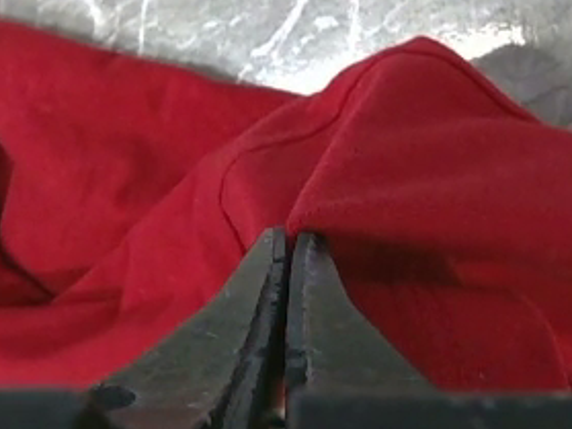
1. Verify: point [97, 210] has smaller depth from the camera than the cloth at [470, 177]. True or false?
false
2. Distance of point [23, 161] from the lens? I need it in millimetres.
about 350 millimetres
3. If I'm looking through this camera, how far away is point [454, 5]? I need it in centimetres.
about 26.8 centimetres
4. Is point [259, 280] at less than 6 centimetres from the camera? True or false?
false
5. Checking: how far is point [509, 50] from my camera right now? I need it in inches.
about 10.3 inches
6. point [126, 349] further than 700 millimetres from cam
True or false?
false
